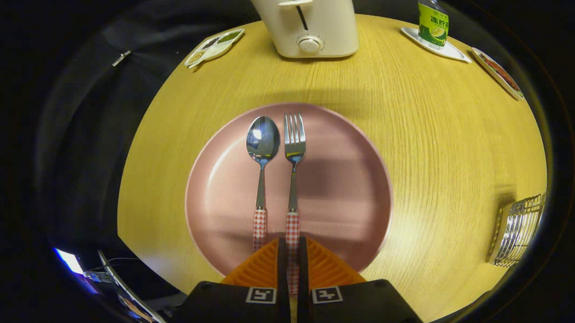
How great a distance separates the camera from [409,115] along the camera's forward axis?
0.536ft

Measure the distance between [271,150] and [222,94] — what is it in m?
0.174

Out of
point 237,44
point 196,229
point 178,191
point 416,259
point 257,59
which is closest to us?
point 416,259

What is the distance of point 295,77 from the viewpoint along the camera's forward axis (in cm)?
23.0

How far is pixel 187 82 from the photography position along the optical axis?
336 millimetres

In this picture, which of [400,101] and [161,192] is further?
[161,192]

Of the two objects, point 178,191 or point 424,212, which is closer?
point 424,212

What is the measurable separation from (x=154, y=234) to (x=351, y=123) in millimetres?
334

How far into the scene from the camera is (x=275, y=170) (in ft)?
0.587

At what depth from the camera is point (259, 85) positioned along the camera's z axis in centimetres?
24.5

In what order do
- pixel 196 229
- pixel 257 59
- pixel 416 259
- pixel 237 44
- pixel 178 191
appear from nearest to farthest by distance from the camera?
pixel 416 259
pixel 196 229
pixel 178 191
pixel 257 59
pixel 237 44

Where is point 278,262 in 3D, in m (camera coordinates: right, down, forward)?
(-0.007, 0.074, 0.098)

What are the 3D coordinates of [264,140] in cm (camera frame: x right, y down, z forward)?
(-2.4, -2.6, 18.3)

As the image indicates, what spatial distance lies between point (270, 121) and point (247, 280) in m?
0.166

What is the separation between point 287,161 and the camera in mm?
178

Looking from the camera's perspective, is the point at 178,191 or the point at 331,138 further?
the point at 178,191

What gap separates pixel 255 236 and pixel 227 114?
19.2cm

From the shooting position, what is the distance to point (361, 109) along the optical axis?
0.602 ft

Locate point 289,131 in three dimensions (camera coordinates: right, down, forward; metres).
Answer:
(0.002, -0.035, 0.182)

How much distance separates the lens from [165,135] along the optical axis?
282 mm

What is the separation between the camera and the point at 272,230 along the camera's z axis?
158 millimetres

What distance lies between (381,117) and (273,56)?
0.749 feet

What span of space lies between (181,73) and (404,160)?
55.2cm
